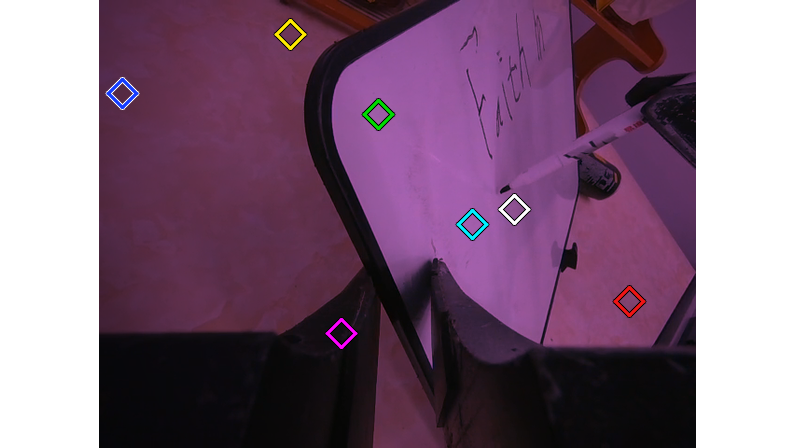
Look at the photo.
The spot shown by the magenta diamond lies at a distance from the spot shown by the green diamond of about 7.0 cm.
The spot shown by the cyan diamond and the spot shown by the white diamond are 6.5 cm apart.
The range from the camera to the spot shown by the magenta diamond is 7.5 cm.
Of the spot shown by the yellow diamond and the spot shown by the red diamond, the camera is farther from the spot shown by the red diamond.
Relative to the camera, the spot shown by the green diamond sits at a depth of 11.5 cm.
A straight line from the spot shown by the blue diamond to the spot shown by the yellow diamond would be 17.5 cm long.
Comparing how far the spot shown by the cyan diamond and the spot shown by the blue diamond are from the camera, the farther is the spot shown by the blue diamond.
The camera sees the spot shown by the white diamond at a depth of 23.3 cm.
